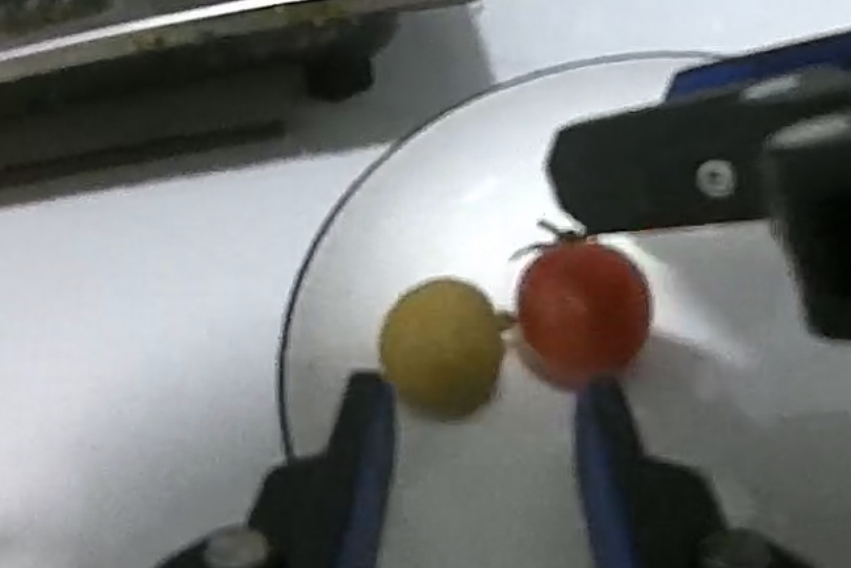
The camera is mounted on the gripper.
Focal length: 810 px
Input: Grasp planning: width of the small yellow fruit? Answer in m. Return JSON.
Output: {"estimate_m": 0.023}
Input: what depth is the red tomato at
Answer in m. Return JSON.
Output: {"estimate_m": 0.153}
Input: Along the viewing direction, how far away is the small yellow fruit? Answer in m. Return JSON.
Output: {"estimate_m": 0.148}
